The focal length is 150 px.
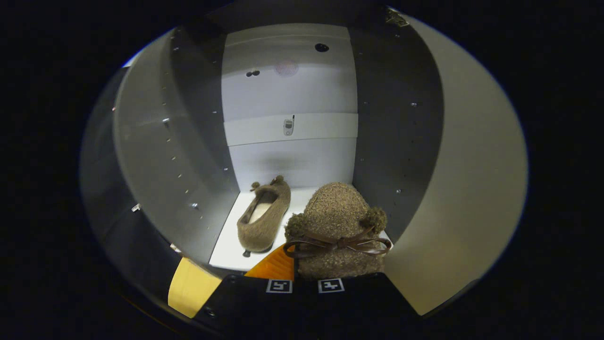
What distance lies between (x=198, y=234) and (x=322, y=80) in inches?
17.71

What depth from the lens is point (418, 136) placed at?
14.8cm

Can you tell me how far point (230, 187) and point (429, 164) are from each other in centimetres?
42.3

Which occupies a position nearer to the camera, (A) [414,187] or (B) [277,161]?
(A) [414,187]

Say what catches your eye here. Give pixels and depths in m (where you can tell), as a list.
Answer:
- cross rail (330, 127): 0.365 m
- matching slipper (264, 217): 0.247 m
- pale back wall (290, 94): 0.318 m
- pale open door panel (472, 189)
- brown fuzzy slipper (337, 217)
- white cabinet floor (227, 250): 0.233 m

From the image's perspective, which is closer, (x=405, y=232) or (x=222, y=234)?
(x=405, y=232)

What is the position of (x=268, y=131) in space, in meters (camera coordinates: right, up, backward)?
(-0.092, 0.126, -0.365)

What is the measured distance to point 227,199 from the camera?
352 mm

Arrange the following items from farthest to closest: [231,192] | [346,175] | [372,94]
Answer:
[346,175], [231,192], [372,94]

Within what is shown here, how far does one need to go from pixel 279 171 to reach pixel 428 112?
379mm

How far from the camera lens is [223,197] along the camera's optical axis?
332 millimetres

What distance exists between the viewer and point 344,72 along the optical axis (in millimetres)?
286

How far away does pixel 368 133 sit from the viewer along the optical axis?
0.302 meters

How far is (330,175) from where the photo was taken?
439 millimetres

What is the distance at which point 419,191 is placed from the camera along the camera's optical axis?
15.7 centimetres

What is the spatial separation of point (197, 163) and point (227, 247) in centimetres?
19.2

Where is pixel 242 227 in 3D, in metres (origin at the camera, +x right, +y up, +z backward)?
(-0.101, -0.094, -0.220)

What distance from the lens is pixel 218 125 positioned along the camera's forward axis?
12.35 inches
